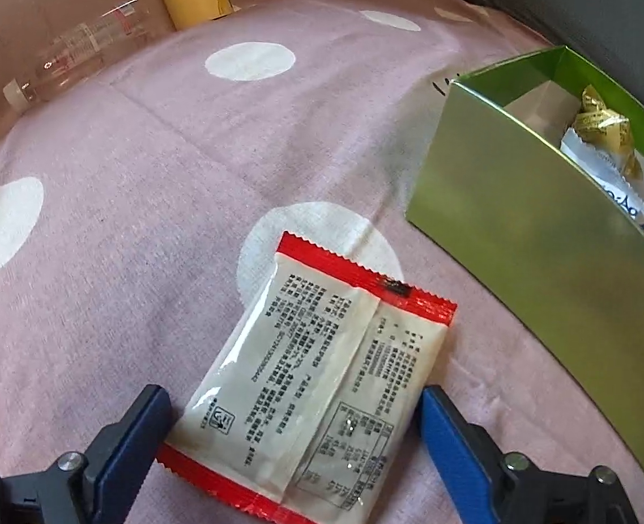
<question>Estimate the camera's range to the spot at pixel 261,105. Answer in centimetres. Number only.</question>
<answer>20.2</answer>
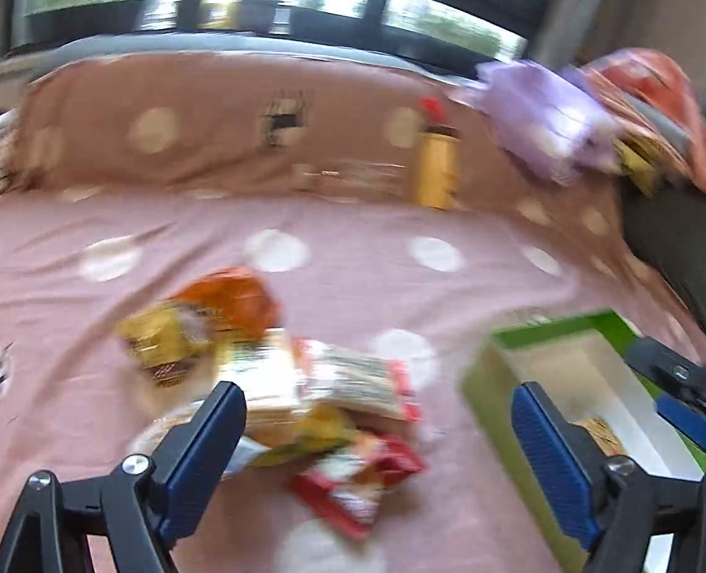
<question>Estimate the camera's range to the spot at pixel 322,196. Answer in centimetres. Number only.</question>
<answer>57.5</answer>
